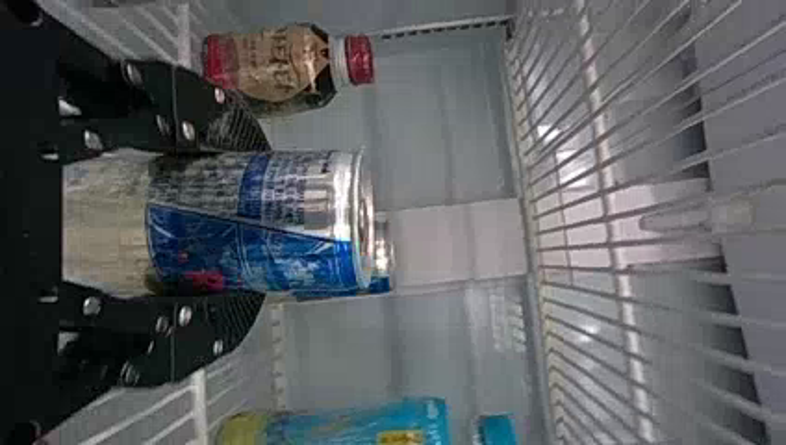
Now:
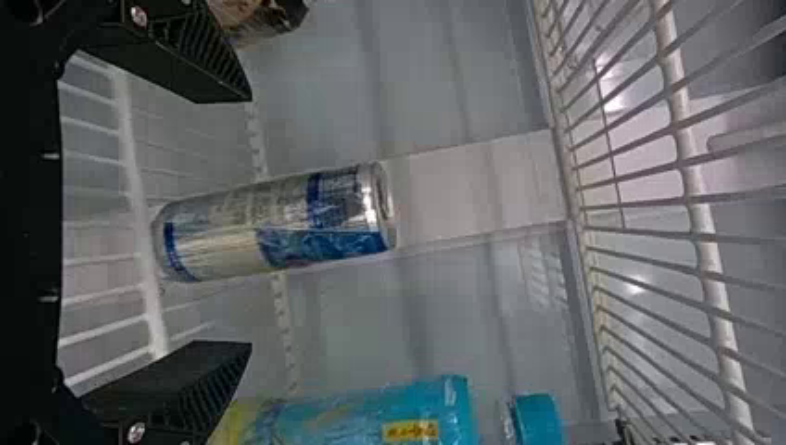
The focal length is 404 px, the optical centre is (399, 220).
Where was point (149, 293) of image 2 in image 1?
hidden
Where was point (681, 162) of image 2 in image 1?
[608, 244]
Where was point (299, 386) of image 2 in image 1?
[286, 408]
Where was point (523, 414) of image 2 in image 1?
[488, 432]
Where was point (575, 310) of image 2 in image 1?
[531, 350]
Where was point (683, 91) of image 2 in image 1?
[610, 196]
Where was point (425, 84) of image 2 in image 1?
[418, 151]
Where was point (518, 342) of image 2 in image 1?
[483, 376]
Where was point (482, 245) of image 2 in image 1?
[458, 291]
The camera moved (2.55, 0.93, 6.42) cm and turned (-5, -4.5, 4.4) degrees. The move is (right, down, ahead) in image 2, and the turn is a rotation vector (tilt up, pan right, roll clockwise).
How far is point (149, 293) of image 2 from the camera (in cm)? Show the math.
Same point in image 1: hidden, so can't triangulate
Depth by eye ≈ 21.9 cm
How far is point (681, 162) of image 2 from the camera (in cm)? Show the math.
Same point in image 1: (608, 244)
Lens distortion: small
With the camera's turn undone = (608, 244) rotated by (5, 4.5, -4.4) degrees = (650, 191)
Parallax in x = 650 − 681 = -31 px
Pixels from centre = 650 − 399 = 251 px
Depth = (focal length × move right − pixels from centre × move ahead) / parallax = (404 × 2.55 − 251 × 6.42) / (-31) = (1030.2 − 1611.42) / (-31) = -581.22 / (-31) = 18.7 cm
